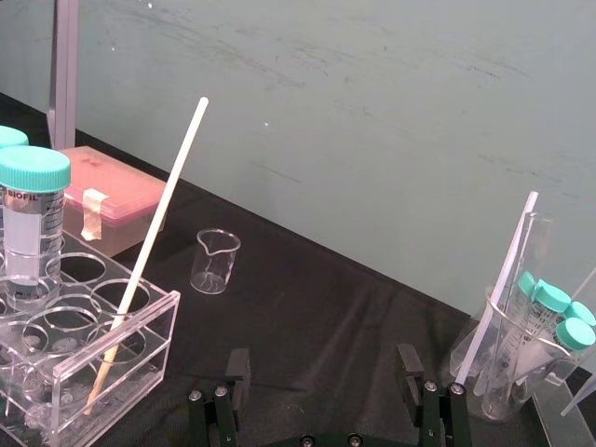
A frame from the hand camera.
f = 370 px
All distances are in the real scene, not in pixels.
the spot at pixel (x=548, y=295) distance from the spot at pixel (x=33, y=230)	13.9 inches.
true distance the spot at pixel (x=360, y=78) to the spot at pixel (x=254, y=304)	19.6 inches.
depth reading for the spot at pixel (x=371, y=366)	12.9 inches.
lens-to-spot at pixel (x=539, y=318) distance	11.3 inches.
